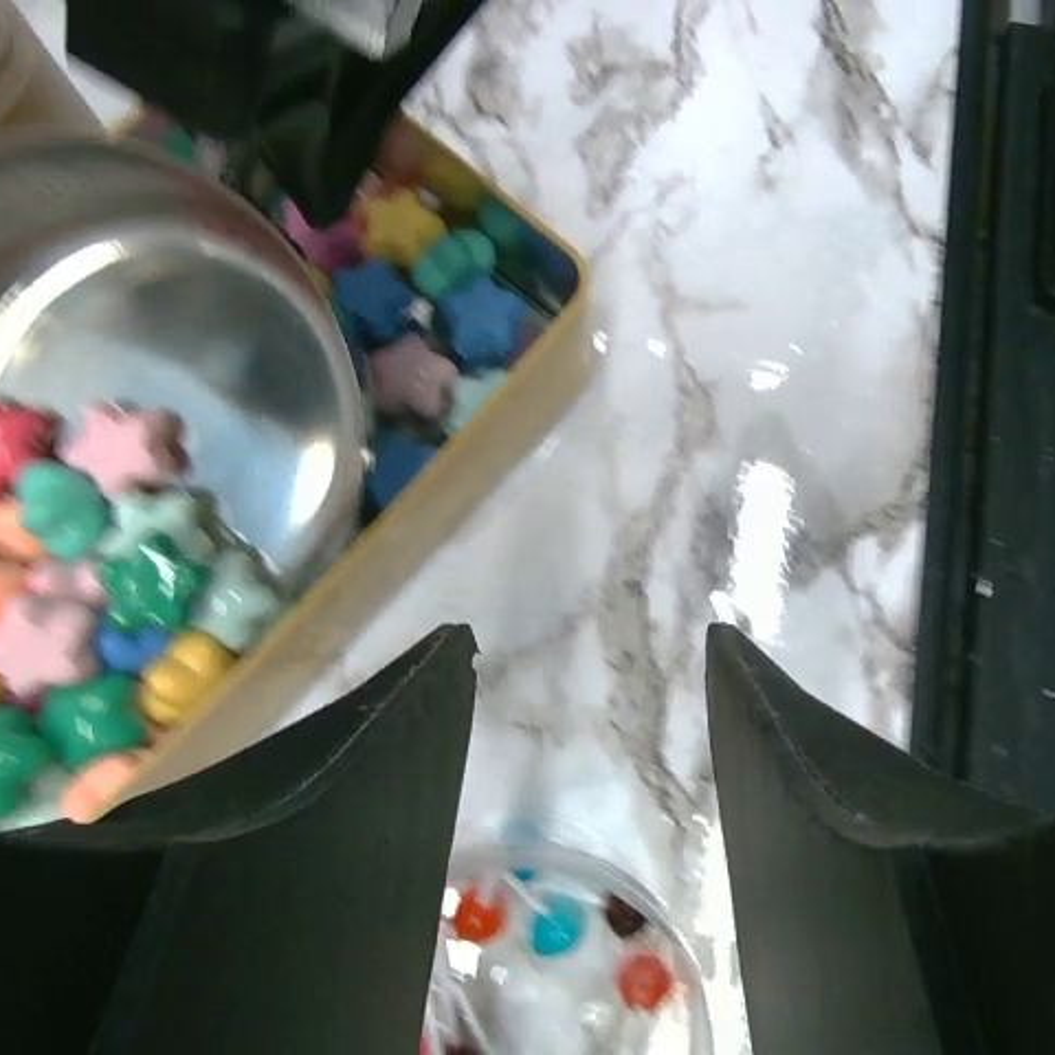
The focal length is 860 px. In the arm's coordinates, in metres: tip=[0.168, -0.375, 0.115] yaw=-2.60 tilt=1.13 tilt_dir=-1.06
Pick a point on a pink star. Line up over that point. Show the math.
Pink star: pixel (121, 449)
Where the gripper would land: (576, 691)
Offset right in the picture: about -0.110 m
Offset up in the picture: about 0.053 m
Picture right, in the arm's axes = (cos(yaw), sin(yaw)) = (cos(-2.60), sin(-2.60)) = (-0.857, -0.516)
Picture up, in the arm's axes = (-sin(yaw), cos(yaw)) = (0.516, -0.857)
Move = offset right * picture right + offset up * picture up = -0.110 * (-0.857, -0.516) + 0.053 * (0.516, -0.857) = (0.122, 0.011) m
Target = tip + move = (0.168, -0.375) + (0.122, 0.011) = (0.290, -0.364) m
Distance to move = sqrt(0.122^2 + 0.011^2) = 0.122 m
Already lined up (within 0.02 m)? 0.122 >= 0.02, so no
